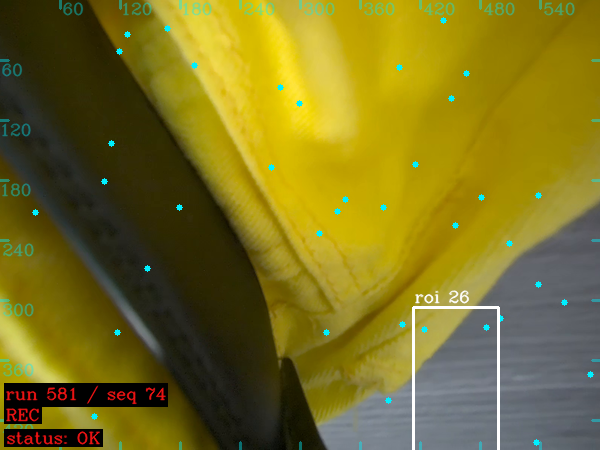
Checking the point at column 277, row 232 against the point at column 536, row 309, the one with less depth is the point at column 277, row 232.
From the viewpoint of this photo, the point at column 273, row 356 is 3 in away.
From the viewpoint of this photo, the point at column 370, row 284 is 3 in away.
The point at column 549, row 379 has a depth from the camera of 4 in.
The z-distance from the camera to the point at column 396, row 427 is 4 in.
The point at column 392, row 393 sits 4 in from the camera.
